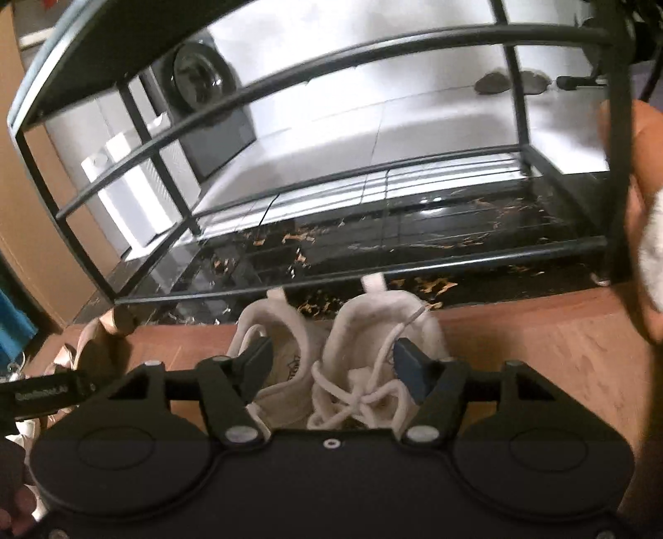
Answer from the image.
Q: Find the depth of the surface at (538, 118). Give it in mm.
A: approximately 675 mm
Q: Tell me the distance from the camera to the surface at (463, 186). Give it in mm.
A: approximately 483 mm
Q: Along the viewing direction, how far away is the surface at (306, 229), in mm?
A: approximately 537 mm
Q: Depth estimate for the surface at (175, 75), please. Give it in mm.
A: approximately 1008 mm
Q: Which is closer to where the photo was taken from, the surface at (372, 316) or the surface at (375, 120)?
A: the surface at (372, 316)
Q: Report the depth value at the surface at (365, 76). Give it in mm.
A: approximately 1301 mm
Q: I need the actual distance from the surface at (372, 316) to the surface at (375, 120), not the on-screen one. Give it in mm.
A: approximately 1075 mm
